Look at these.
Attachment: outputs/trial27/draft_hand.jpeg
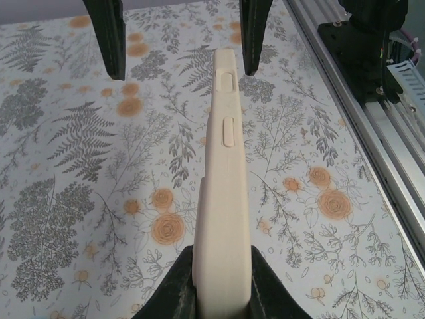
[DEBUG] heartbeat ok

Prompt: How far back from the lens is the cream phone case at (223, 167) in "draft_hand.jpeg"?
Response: 8.6 centimeters or so.

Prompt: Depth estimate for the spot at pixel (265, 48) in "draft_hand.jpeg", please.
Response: 52.1 centimeters, roughly.

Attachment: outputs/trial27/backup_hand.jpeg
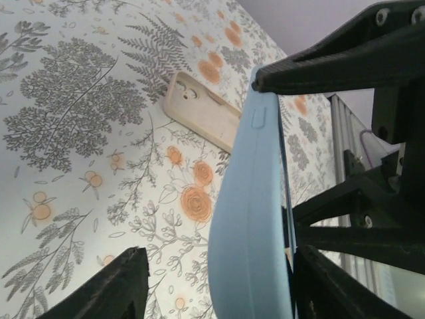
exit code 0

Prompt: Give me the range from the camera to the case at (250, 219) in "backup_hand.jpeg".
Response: Depth: 6.2 centimeters.

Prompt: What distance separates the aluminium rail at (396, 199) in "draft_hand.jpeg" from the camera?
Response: 35.0 centimeters from the camera.

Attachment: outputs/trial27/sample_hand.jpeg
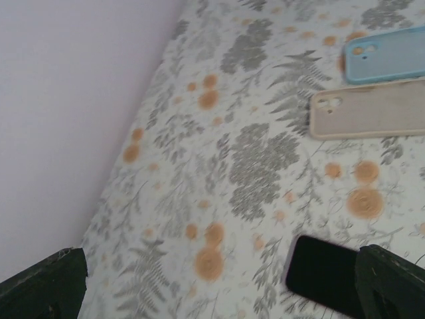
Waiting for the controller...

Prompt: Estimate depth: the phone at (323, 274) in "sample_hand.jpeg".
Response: Depth: 33.5 centimeters.

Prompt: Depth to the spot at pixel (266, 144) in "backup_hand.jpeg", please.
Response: Around 7.7 centimeters.

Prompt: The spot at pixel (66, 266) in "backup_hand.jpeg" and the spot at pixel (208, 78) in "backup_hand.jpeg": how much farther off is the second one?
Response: About 21.8 centimeters.

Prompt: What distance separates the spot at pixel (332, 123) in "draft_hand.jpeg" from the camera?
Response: Depth: 41.9 centimeters.

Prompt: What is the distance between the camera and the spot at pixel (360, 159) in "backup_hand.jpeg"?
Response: Roughly 66.8 centimeters.

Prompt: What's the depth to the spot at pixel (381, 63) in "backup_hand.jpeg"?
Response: The spot at pixel (381, 63) in "backup_hand.jpeg" sits about 9.6 centimeters away.

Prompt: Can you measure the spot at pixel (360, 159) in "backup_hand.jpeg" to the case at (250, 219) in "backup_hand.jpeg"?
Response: ~69.4 centimeters

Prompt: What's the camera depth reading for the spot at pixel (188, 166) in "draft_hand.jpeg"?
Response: About 39.0 centimeters from the camera.

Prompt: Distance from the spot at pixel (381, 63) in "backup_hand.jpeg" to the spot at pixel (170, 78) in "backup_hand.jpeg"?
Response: About 29.4 centimeters apart.

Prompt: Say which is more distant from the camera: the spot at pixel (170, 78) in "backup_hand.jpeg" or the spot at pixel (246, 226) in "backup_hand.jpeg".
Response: The more distant is the spot at pixel (170, 78) in "backup_hand.jpeg".

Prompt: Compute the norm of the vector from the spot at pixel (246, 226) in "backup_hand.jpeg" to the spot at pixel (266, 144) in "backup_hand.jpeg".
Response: Close to 2.5 centimeters.

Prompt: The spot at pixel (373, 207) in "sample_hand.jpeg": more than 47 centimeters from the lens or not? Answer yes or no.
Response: no

